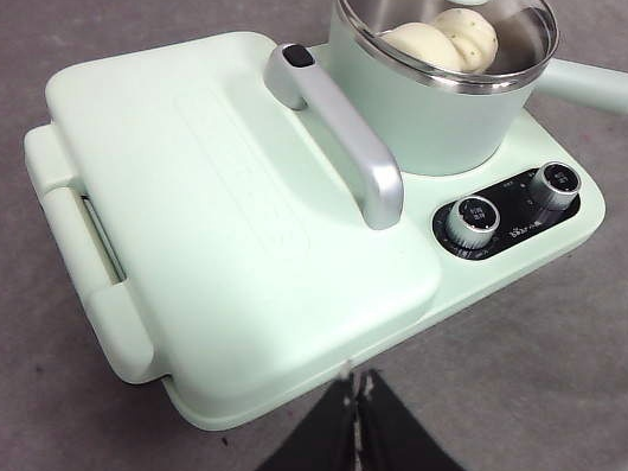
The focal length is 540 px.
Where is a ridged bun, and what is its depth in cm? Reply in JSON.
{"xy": [472, 33], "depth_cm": 37.5}
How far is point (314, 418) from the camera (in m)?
0.098
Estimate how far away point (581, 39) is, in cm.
65.0
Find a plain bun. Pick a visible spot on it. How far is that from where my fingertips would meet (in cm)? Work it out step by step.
Where the fingertips would meet: pixel (362, 388), depth ≈ 12.3 cm
Plain bun: pixel (421, 43), depth ≈ 36.6 cm
Forward = object depth − fingertip depth = 36.6 − 12.3 = 24.3 cm
Right of the fingertips ≈ 4.1 cm
Down from the fingertips ≈ -17.6 cm
Distance = √(forward² + right² + down²) = √(24.3² + 4.1² + (-17.6)²) = 30.3 cm
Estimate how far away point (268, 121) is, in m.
0.357
